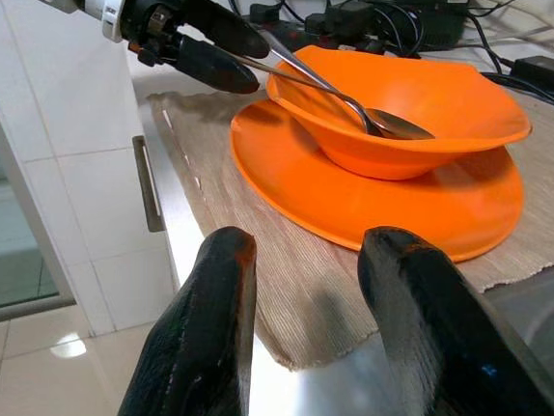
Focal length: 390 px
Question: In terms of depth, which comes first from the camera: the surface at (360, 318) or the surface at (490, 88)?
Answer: surface at (360, 318)

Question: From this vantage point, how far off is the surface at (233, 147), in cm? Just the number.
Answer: 29.0

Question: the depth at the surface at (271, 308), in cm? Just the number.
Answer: 17.9

